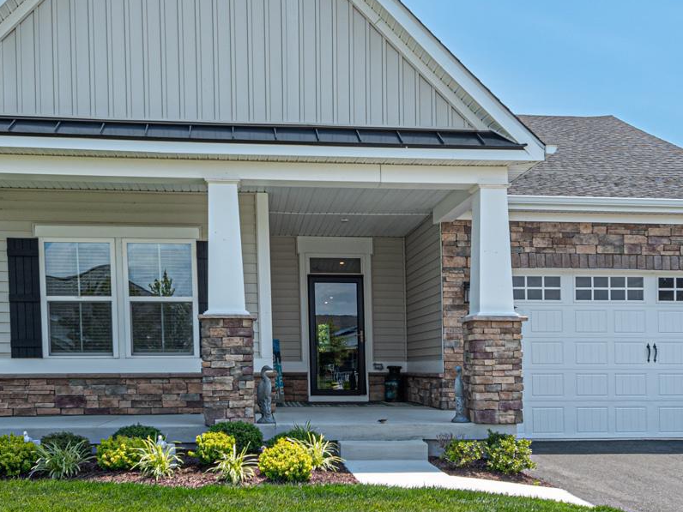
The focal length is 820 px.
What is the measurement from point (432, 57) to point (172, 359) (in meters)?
5.43

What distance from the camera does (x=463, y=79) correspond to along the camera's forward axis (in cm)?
1008

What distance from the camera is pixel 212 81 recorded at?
10.1 m

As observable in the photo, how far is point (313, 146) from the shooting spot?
31.3ft

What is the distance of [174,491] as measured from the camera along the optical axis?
750cm

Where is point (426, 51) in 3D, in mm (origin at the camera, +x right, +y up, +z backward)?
(1094, 2586, -10116)

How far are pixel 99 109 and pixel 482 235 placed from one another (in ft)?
15.8

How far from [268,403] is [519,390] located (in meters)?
3.12

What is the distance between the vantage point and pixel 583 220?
459 inches

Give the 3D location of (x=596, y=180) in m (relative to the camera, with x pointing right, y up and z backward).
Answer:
(3.94, 1.18, -12.22)

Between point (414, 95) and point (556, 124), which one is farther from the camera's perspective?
point (556, 124)

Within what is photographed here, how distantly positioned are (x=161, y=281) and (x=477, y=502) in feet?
20.4

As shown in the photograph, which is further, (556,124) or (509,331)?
(556,124)

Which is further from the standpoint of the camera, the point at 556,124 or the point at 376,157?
the point at 556,124

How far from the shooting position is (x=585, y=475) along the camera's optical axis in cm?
903

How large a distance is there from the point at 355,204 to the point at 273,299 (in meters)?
3.16

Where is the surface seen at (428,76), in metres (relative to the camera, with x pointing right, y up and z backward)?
(1.13, 2.29, -10.23)

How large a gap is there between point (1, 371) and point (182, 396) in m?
2.38

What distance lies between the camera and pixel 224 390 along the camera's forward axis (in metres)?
9.59

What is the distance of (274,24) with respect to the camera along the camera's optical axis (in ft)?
33.3

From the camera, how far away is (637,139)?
14753mm
